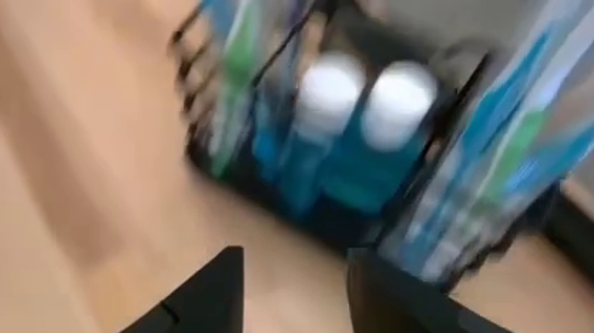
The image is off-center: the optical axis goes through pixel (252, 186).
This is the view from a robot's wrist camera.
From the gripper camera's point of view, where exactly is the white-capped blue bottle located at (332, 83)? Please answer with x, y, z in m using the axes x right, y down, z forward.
(0.030, -0.039, 0.174)
